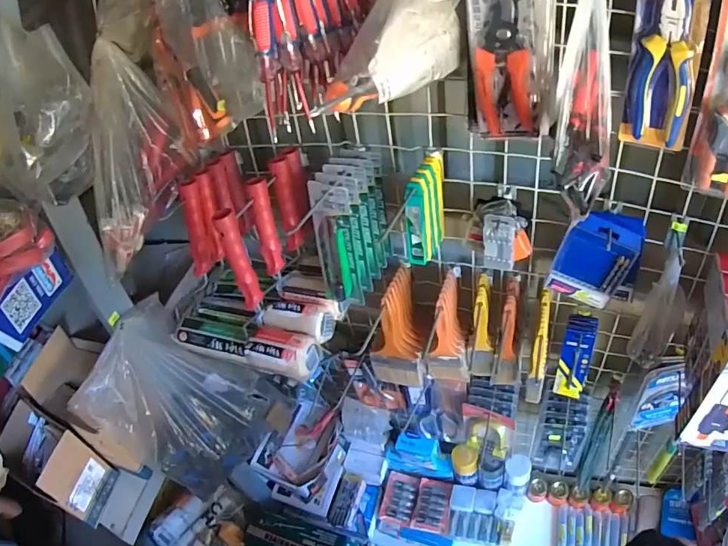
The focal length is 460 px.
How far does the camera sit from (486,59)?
432 mm

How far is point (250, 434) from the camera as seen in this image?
875 millimetres

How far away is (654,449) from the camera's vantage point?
93.7 cm

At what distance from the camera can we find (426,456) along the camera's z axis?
1122 millimetres

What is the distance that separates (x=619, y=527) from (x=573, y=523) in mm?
137

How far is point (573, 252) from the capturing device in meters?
0.589

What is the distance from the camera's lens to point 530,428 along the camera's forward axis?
105.6 cm

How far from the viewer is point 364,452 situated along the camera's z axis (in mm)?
1245

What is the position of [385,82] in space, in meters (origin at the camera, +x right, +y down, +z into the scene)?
(0.011, -0.180, 0.413)

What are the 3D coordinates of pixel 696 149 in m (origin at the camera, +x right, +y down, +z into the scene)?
(0.382, -0.163, 0.432)

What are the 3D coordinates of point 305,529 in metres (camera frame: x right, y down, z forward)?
(-0.187, 0.648, 1.067)

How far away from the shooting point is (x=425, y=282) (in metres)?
0.805

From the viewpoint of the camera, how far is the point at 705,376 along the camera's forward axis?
455mm

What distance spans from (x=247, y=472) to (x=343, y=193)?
0.878 metres
